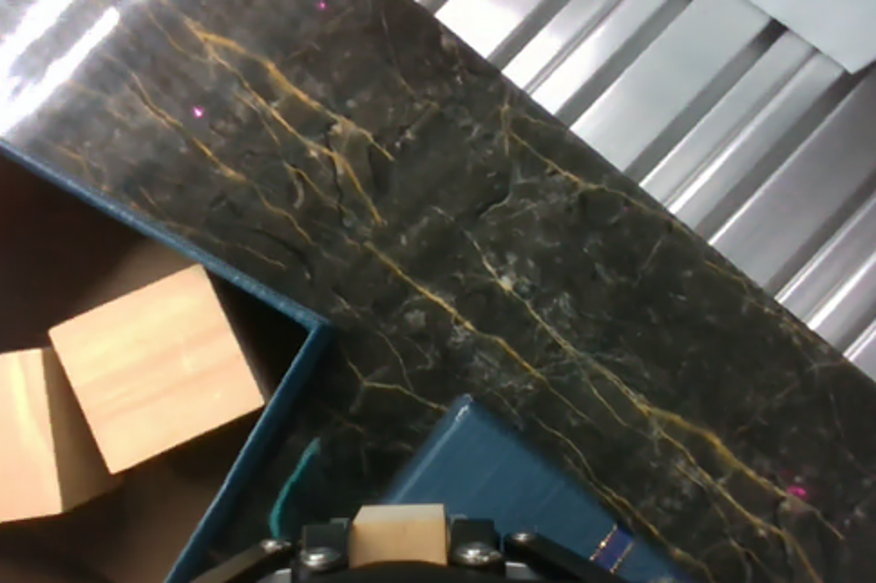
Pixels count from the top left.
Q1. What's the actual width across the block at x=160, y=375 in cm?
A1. 5.9 cm.

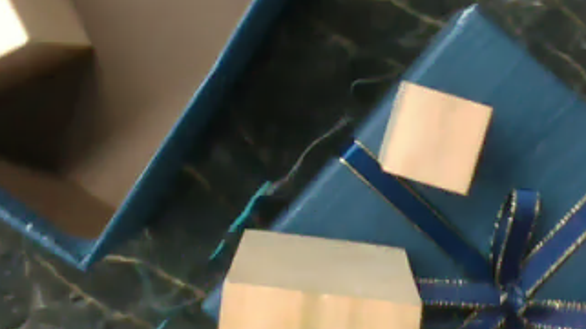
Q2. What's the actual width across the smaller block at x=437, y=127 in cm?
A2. 3.1 cm.

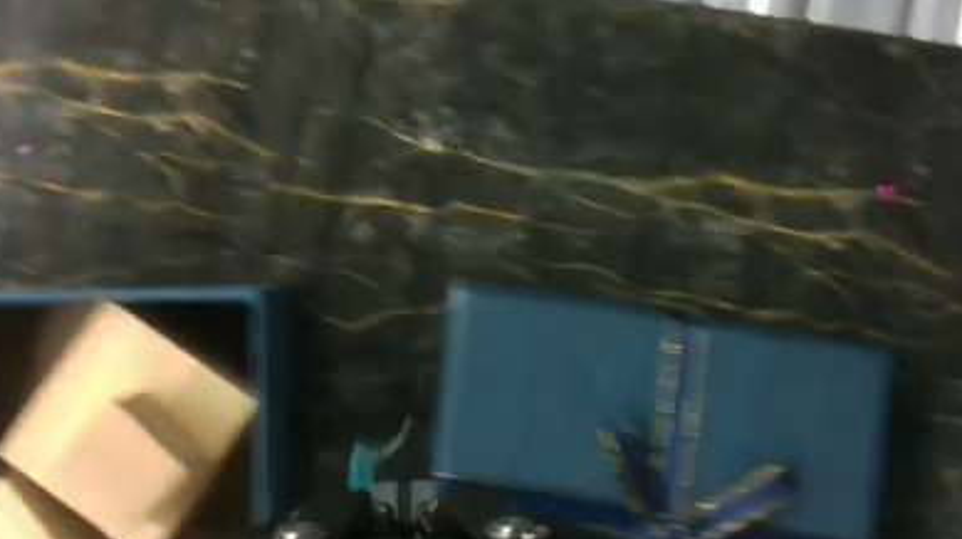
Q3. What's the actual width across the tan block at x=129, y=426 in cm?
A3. 6.2 cm.

